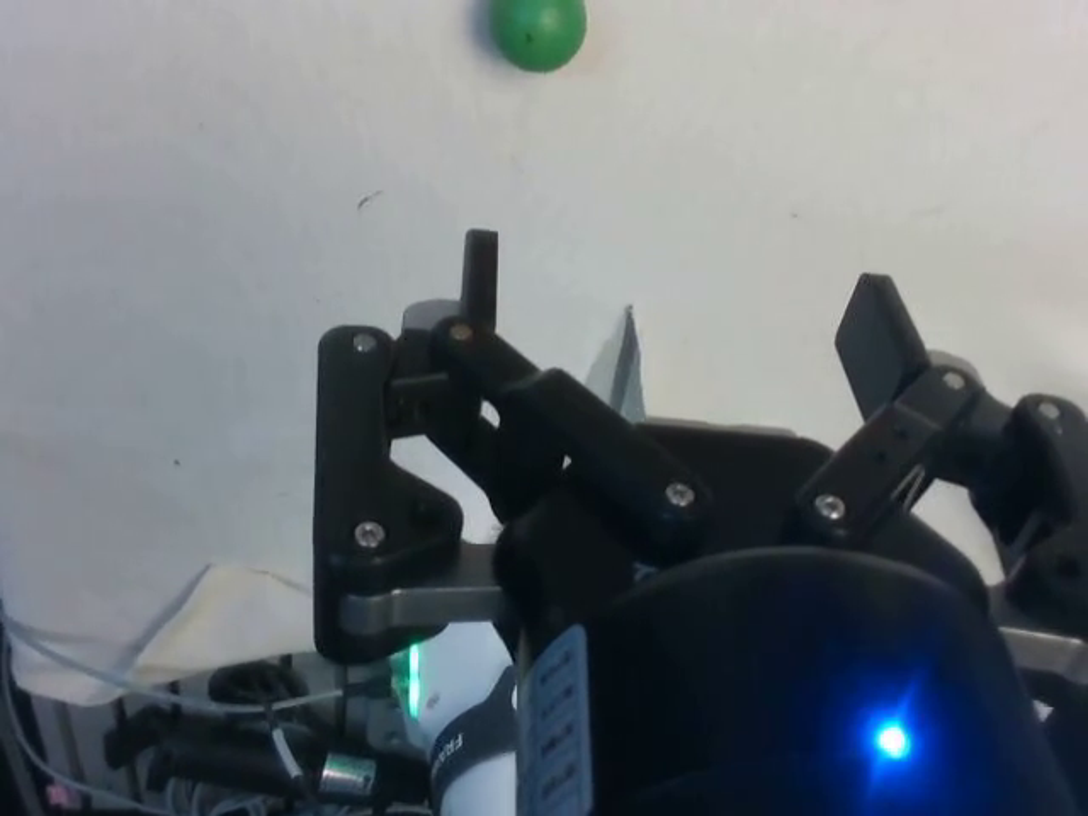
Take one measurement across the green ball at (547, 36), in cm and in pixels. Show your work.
True size: about 4.3 cm
Opposite edges: (488, 36), (585, 36)
Apparent size = 585 - 488 = 97 px
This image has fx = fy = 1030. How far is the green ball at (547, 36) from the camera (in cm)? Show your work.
Distance from the camera = focal length * true size / apparent size = 1030 * 4.3 / 97 = 45.7 cm
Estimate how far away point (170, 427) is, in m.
0.614
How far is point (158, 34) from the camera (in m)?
0.474
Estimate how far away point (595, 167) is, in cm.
53.2
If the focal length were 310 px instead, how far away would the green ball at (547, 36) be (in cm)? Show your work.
Distance from the camera = focal length * true size / apparent size = 310 * 4.3 / 97 = 13.7 cm
